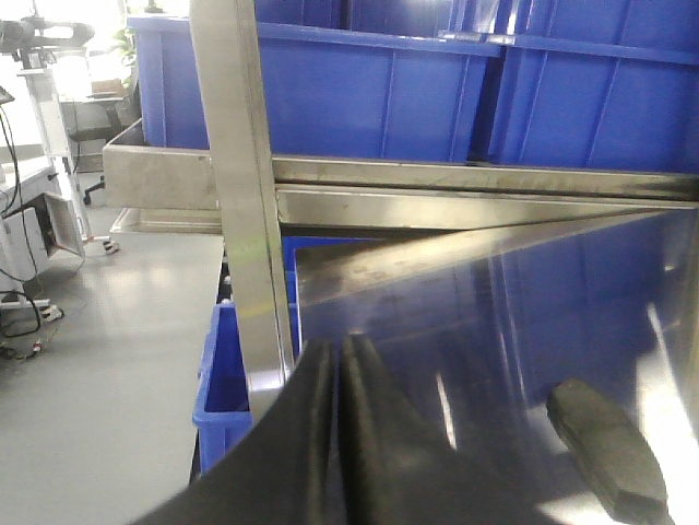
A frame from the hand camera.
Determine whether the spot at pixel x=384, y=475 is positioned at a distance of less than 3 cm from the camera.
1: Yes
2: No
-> 2
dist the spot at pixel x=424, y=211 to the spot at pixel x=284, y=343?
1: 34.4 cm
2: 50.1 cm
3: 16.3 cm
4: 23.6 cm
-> 4
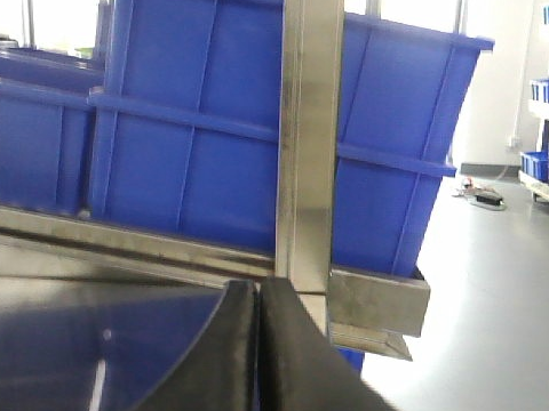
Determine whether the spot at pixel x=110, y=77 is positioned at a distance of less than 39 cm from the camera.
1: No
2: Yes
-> 1
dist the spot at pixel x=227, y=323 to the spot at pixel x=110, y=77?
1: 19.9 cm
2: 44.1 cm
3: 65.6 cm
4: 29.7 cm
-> 3
